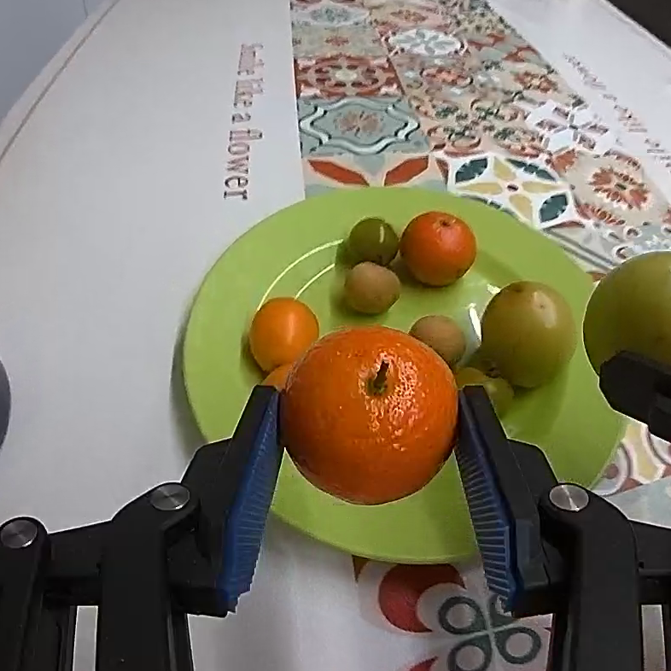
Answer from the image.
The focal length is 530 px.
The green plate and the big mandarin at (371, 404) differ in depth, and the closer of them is the big mandarin.
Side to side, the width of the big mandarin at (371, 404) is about 1.5in.
